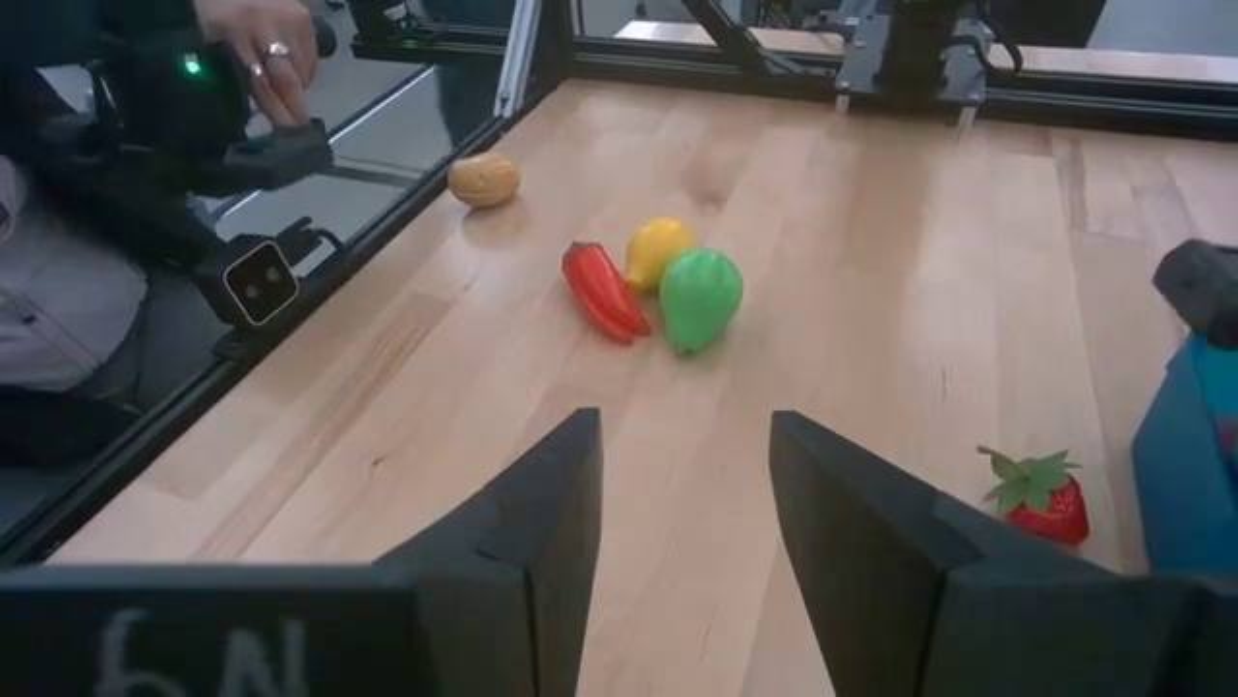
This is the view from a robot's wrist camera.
If the two objects switched spots, which would shift left in the camera's view, the lemon at (664, 239) or the strawberry at (1037, 494)?
the strawberry
Would a stick that only spans the distance from the camera to the strawberry at (1037, 494) be long enough to touch the lemon at (664, 239) from the camera?
no
Would someone who claims the strawberry at (1037, 494) lies left of the image centre be mistaken?
yes
Would the camera flash's light be weaker by the time it reached the red pepper at (604, 293) than at the strawberry at (1037, 494)?
yes
If this image were a map with north pointing up, which of the lemon at (664, 239) or the strawberry at (1037, 494) would lie further north?
the lemon
